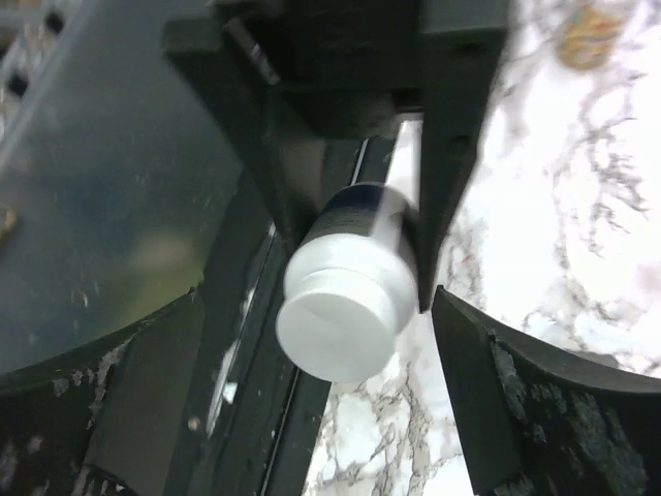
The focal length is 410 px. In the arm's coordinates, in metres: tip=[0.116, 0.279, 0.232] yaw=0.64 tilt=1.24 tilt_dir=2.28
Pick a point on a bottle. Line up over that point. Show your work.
Bottle: pixel (352, 271)
Where the gripper would land: (316, 303)
Gap right in the image: about 0.016 m
Gap up in the image: about 0.006 m
Image right, in the arm's axes = (cos(yaw), sin(yaw)) = (cos(0.64), sin(0.64)) = (0.802, 0.597)
Image up, in the arm's axes = (-sin(yaw), cos(yaw)) = (-0.597, 0.802)
Move = gap right * image right + gap up * image up = 0.016 * (0.802, 0.597) + 0.006 * (-0.597, 0.802) = (0.009, 0.014) m
Target = tip + move = (0.116, 0.279) + (0.009, 0.014) = (0.125, 0.293) m
Distance to move = sqrt(0.009^2 + 0.014^2) = 0.017 m
Lined up already (within 0.02 m)? 0.017 < 0.02, so yes
